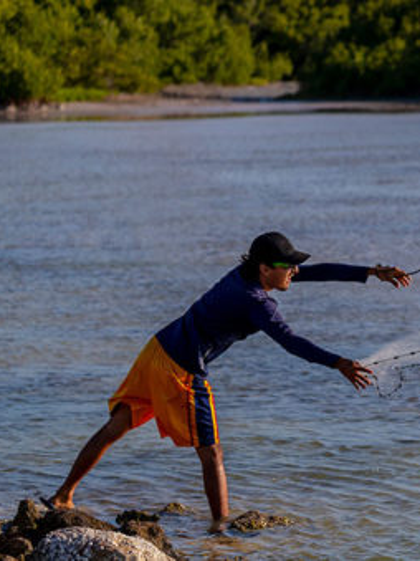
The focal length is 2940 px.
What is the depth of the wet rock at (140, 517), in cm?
1728.1
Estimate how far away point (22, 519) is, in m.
16.266
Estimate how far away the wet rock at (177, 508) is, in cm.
1801.6
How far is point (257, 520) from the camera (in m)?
17.359
